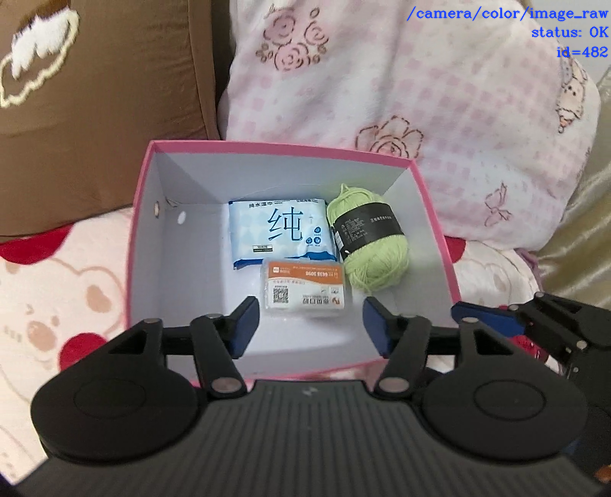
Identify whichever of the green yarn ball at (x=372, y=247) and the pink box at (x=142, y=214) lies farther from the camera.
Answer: the green yarn ball
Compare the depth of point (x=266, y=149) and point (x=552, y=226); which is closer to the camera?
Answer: point (x=266, y=149)
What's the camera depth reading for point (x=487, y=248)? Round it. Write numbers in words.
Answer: forty-three centimetres
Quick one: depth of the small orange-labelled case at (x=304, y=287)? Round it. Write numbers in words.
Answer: twenty-nine centimetres
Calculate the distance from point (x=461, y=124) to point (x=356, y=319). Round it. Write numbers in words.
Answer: twenty-seven centimetres
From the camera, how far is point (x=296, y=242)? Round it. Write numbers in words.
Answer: thirty-two centimetres
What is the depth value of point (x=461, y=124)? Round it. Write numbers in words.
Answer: thirty centimetres
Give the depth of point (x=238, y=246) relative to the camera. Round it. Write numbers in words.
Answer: thirty centimetres
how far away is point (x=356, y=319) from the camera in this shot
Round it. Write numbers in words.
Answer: thirty-two centimetres
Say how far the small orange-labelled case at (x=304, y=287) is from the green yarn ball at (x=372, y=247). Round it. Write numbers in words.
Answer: eight centimetres
